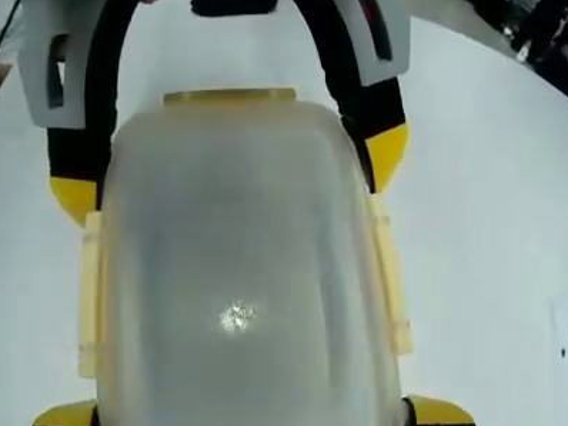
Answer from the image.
| distance camera to the table near (504, 236) | 22 cm |
| depth of pixel (237, 62) | 25 cm |
| estimated 3D distance, pixel (413, 139) to pixel (237, 62) | 17 cm |
| pixel (381, 27) depth | 9 cm |
| distance between the table near (504, 236) and the dark computer mouse near (233, 0) | 37 cm |
| closer one (the dark computer mouse near (233, 0), pixel (263, 82)) | pixel (263, 82) |
| pixel (413, 139) depth value | 24 cm |
| nearest to cam (pixel (14, 262)|pixel (320, 79)) | pixel (14, 262) |
